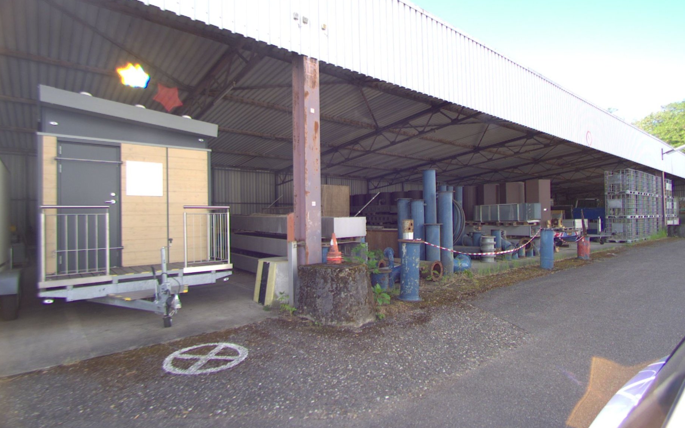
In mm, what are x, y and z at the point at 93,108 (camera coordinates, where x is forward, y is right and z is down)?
(5380, -3696, -1509)

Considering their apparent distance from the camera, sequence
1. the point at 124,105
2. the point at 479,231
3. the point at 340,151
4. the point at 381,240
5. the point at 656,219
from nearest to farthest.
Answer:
the point at 124,105 < the point at 381,240 < the point at 479,231 < the point at 340,151 < the point at 656,219

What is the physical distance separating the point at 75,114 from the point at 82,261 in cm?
218

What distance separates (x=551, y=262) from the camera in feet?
32.5

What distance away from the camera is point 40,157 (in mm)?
5214

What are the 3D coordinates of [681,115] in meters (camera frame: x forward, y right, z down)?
(48.18, 43.21, -12.06)

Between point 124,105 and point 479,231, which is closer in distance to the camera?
point 124,105

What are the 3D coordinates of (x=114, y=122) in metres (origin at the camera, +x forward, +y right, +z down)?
(5.87, -3.68, -1.43)

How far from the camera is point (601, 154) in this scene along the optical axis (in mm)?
26014

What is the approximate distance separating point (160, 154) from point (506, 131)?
16434 mm

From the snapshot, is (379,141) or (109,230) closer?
(109,230)

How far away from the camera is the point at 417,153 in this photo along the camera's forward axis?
21.0m

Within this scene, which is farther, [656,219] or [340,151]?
[656,219]

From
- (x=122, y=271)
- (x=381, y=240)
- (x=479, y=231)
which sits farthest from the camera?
(x=479, y=231)

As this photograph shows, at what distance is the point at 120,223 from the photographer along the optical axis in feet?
19.3

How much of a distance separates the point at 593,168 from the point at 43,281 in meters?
37.3

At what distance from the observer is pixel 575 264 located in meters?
10.5

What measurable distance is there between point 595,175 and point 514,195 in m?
26.6

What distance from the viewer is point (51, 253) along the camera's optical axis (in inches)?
208

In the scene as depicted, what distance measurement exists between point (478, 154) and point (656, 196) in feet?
31.0

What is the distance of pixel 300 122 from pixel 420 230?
13.7ft

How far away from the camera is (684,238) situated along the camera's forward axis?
65.6 ft

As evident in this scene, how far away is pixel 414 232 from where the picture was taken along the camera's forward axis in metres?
8.89
